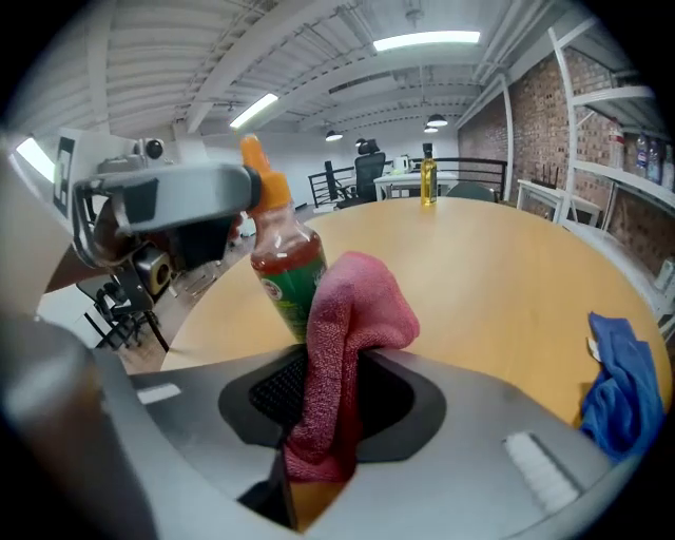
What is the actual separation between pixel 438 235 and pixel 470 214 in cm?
19.9

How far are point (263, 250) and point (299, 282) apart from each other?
0.103 ft

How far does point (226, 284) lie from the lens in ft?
1.022

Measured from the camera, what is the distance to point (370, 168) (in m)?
1.930

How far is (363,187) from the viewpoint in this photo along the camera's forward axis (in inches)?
81.12

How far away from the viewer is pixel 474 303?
0.500ft

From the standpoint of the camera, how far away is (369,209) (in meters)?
0.567

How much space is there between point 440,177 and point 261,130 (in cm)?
482.7

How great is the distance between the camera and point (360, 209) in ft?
1.924

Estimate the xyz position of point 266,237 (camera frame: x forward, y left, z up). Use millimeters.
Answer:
(98, 46, 18)

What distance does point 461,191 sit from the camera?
2.058 ft

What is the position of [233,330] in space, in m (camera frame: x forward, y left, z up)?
(0.197, 0.147, -0.094)

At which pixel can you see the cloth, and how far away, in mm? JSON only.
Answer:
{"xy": [353, 315], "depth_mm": 92}

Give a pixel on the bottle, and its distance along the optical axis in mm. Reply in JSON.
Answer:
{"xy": [282, 264], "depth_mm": 96}

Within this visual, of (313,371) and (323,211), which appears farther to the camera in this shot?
(323,211)

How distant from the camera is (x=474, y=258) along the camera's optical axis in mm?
218

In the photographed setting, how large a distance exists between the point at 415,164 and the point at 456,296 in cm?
271.4

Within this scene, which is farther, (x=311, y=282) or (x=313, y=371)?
(x=311, y=282)

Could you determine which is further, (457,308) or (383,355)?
(457,308)
